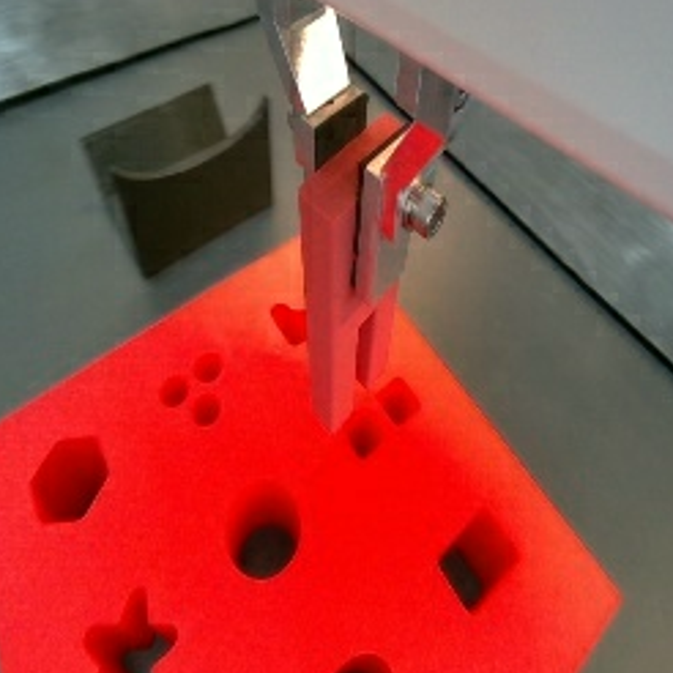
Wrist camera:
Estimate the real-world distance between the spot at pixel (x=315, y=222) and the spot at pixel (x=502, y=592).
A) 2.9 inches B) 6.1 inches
B) 6.1 inches
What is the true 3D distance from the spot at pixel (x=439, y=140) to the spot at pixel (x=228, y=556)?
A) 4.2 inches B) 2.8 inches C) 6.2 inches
C) 6.2 inches
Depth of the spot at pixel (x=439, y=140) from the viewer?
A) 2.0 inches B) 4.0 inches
B) 4.0 inches
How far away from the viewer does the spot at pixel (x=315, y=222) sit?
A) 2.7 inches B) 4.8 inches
B) 4.8 inches
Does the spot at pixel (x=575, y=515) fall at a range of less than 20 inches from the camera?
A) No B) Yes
B) Yes
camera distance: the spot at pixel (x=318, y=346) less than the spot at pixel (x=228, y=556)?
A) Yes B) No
A) Yes
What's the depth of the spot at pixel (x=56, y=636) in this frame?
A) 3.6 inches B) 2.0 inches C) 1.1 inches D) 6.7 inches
D) 6.7 inches
